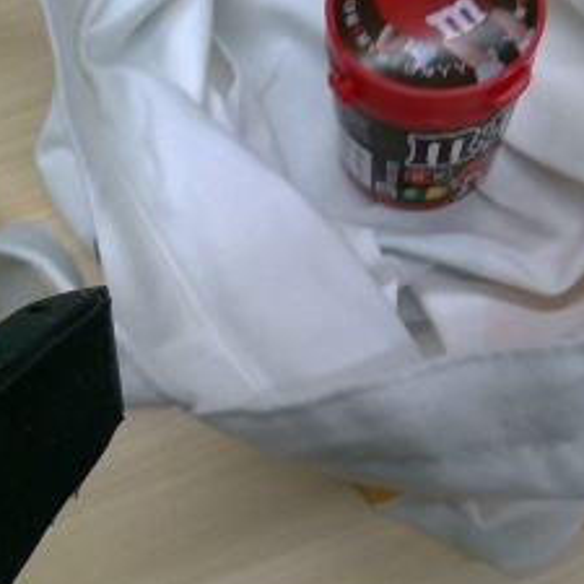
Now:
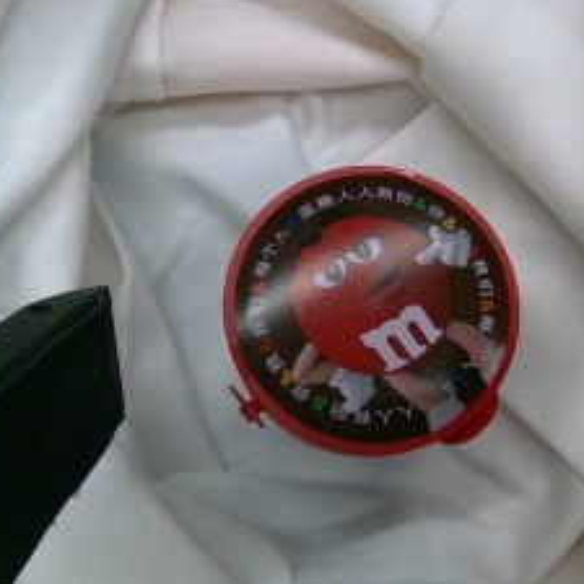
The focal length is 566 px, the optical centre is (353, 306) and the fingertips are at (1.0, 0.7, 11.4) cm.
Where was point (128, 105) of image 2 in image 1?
out of view
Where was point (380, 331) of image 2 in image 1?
[441, 14]
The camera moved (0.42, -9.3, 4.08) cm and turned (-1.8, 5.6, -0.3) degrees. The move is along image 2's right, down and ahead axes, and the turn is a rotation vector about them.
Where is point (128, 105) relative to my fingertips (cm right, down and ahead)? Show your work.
In image 1: out of view, so can't triangulate
Depth by eye ≈ 20.6 cm
Right of the camera = (x - centre x) · depth / focal length = (128 - 353) · 20.6 / 566 = -8.2 cm
Down from the camera = (y - centre y) · depth / focal length = (105 - 306) · 20.6 / 566 = -7.3 cm
Offset = (right, down, depth) - fingertips = (-8.2, -7.3, 20.6) - (1.0, 0.7, 11.4) = (-9.2, -8.0, 9.2) cm
Is that point where the fingertips would close? no
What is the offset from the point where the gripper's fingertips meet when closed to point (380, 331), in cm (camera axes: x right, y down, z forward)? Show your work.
In image 1: (441, 14)
Lens distortion: small
With the camera's turn undone = (441, 14) rotated by (1.8, -5.6, 0.3) degrees = (388, -5)
Shift in y = -5 - 331 = -336 px
Pixels from centre = -5 - 306 = -311 px
Depth = (focal length · move down - pixels from centre · move ahead) / shift = (566 · (-9.3) - (-311) · 4.08) / (-336) = (-5263.8 - (-1268.88)) / (-336) = -3994.92 / (-336) = 11.9 cm
Right of the camera = (x - centre x) · depth / focal length = (380 - 353) · 11.9 / 566 = 0.6 cm
Down from the camera = (y - centre y) · depth / focal length = (331 - 306) · 11.9 / 566 = 0.5 cm
Offset = (right, down, depth) - fingertips = (0.6, 0.5, 11.9) - (1.0, 0.7, 11.4) = (-0.4, -0.2, 0.5) cm
Is that point where the fingertips would close? maybe
